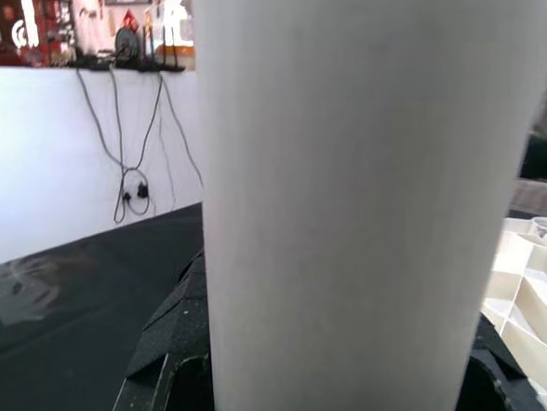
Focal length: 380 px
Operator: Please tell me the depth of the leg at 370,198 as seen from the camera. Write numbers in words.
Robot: two inches
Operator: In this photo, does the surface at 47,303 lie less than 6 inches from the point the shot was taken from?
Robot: no
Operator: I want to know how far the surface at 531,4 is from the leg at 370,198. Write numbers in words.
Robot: one inch
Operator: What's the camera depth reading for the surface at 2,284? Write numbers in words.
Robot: fifteen inches
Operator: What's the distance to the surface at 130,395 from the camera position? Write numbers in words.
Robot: two inches
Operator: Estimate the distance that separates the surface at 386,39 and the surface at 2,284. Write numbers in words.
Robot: seventeen inches
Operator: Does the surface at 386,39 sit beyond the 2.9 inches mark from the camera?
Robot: no
